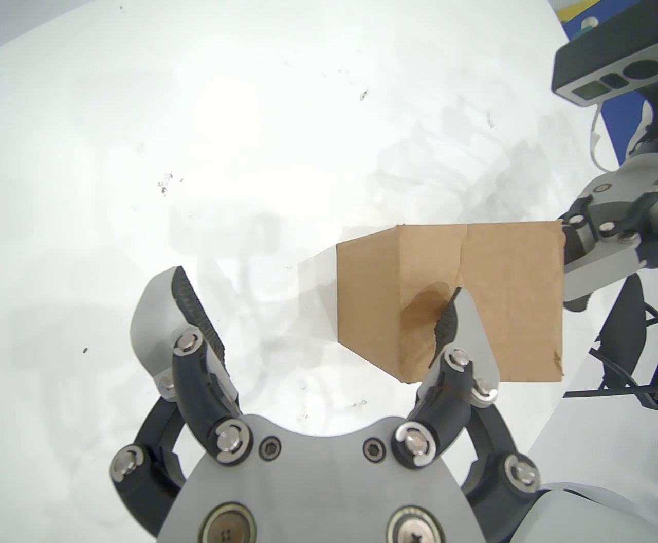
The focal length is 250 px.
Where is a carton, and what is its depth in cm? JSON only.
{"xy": [483, 288], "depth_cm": 12.0}
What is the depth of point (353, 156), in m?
0.204
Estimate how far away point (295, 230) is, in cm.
18.7
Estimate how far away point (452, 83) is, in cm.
24.2
